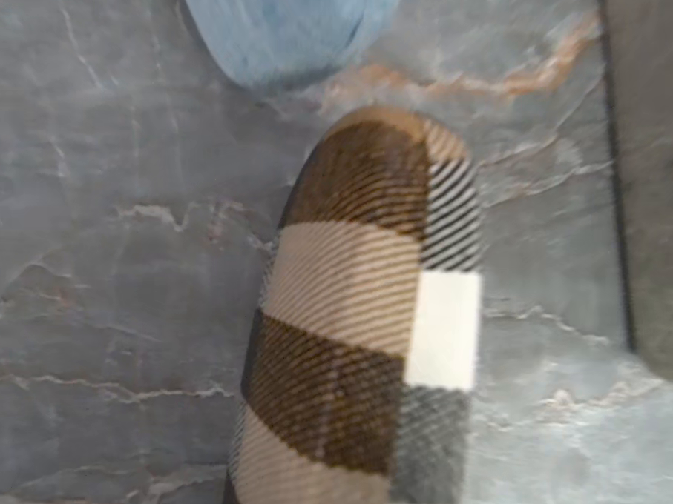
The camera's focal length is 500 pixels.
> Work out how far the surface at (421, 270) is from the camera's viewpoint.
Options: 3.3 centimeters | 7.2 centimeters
7.2 centimeters
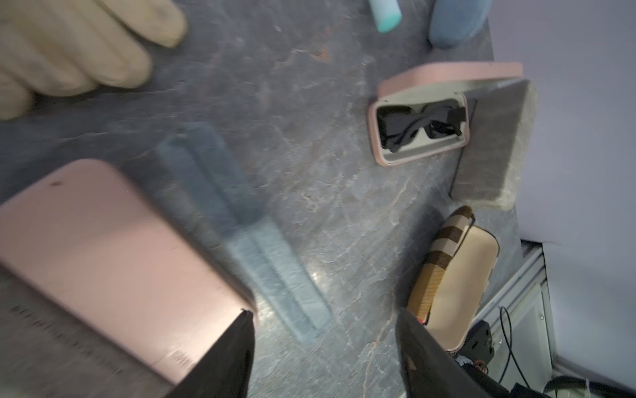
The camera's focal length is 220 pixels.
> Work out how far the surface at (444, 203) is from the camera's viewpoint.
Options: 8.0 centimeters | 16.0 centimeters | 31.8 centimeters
31.8 centimeters
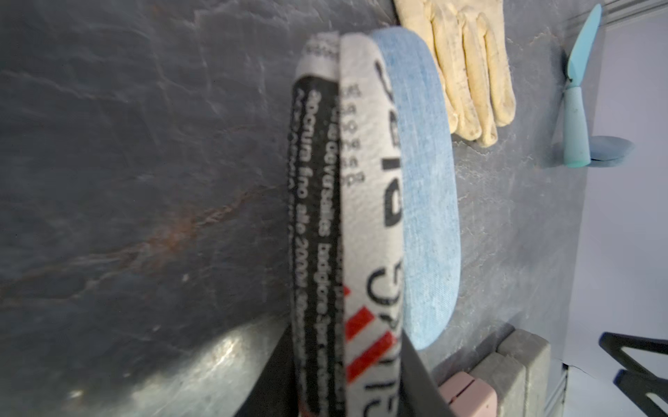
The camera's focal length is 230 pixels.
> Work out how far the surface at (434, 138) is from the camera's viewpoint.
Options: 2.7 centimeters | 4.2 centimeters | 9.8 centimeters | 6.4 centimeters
9.8 centimeters
